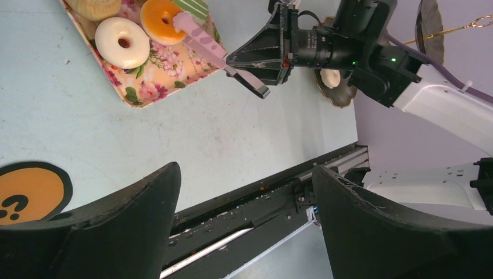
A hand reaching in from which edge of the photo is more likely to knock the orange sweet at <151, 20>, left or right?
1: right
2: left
2
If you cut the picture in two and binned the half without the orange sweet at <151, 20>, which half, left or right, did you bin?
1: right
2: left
1
